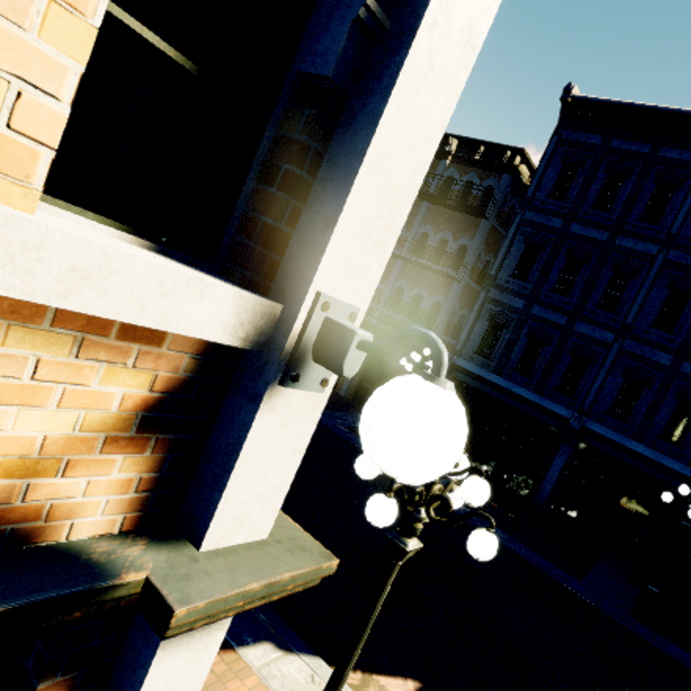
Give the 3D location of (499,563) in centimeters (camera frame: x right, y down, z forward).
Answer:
(371, 526, 1144)

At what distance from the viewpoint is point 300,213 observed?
64.6 inches

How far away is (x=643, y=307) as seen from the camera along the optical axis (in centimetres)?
1478

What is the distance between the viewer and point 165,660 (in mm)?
1750

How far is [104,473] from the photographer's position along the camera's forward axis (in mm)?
1503

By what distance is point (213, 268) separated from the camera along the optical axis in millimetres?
1669

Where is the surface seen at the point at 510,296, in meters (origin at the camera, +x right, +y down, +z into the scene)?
(5.89, -1.71, 17.38)

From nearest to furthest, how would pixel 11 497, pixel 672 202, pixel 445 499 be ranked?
pixel 11 497 < pixel 445 499 < pixel 672 202

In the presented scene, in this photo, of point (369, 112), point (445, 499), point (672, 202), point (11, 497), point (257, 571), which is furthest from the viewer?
point (672, 202)

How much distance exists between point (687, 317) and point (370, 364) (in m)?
12.2

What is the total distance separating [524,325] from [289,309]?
16.6 metres

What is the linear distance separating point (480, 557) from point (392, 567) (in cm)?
84

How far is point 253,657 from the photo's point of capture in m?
5.84

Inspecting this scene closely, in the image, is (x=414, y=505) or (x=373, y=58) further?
(x=414, y=505)

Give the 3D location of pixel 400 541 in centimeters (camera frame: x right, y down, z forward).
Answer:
(47, 166, 412)

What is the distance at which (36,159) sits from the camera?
113 centimetres

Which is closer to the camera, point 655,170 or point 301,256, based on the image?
point 301,256

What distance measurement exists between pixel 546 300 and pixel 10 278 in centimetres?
1741

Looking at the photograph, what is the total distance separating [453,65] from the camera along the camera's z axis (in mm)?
1640

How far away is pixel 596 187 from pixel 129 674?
18422 millimetres

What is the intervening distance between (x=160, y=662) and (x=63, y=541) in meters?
0.60

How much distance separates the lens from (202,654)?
1889 millimetres

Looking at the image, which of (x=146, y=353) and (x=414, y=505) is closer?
(x=146, y=353)
